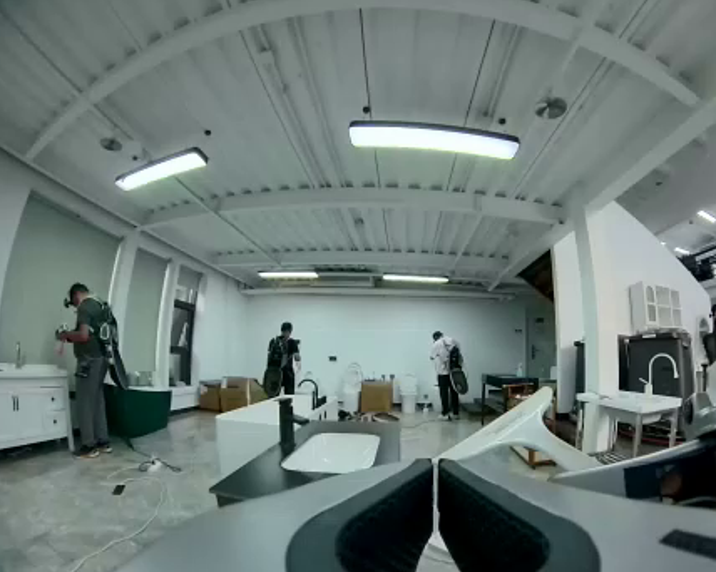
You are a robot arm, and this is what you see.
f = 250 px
Question: is pixel x=532, y=121 further away than 3 m from cam
Answer: no

Question: Check: pixel x=208, y=310 nearer than 2 m to camera?
Answer: no

Question: Along the viewing direction, how far away is pixel x=639, y=234? Use a full sentence.
Answer: The camera sees pixel x=639, y=234 at a depth of 2.51 m.

Question: Which is closer: pixel x=536, y=291, pixel x=566, y=352? Use a full sentence.
Answer: From the camera's viewpoint, the closer of pixel x=536, y=291 and pixel x=566, y=352 is pixel x=566, y=352.

Question: Camera distance of pixel x=494, y=407? Use a full sentence.
Answer: The image puts pixel x=494, y=407 at a depth of 3.12 m.

